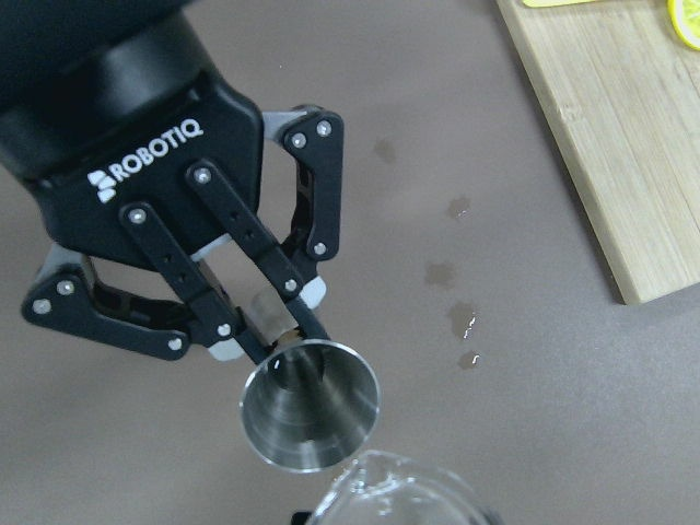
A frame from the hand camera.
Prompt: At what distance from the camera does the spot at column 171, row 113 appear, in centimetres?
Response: around 15.7 cm

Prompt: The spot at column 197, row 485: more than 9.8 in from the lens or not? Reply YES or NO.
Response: YES

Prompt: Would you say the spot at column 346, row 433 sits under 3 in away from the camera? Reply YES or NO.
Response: NO

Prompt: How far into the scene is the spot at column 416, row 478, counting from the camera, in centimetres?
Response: around 33.3 cm

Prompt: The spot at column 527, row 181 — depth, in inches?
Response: around 14.7 in

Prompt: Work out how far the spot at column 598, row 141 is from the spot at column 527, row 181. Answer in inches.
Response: around 2.2 in

